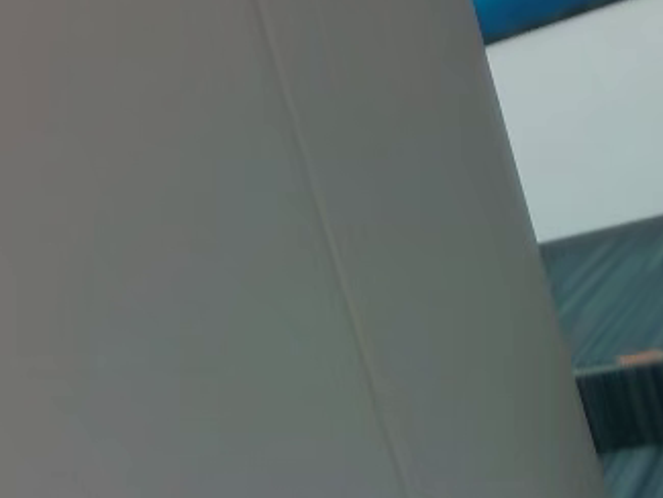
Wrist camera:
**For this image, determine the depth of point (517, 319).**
By my estimate, point (517, 319) is 90.0 centimetres from the camera.

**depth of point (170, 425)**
From the viewpoint of this photo, point (170, 425) is 53.7 centimetres away.

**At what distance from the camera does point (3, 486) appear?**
From where the picture was taken, point (3, 486) is about 44.6 centimetres away.

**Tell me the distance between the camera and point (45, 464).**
The depth of point (45, 464) is 46.7 centimetres.

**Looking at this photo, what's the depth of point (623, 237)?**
The picture puts point (623, 237) at a depth of 442.0 centimetres.

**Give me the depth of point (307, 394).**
From where the picture was taken, point (307, 394) is about 63.7 centimetres away.

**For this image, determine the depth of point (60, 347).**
The camera is separated from point (60, 347) by 48.7 centimetres.

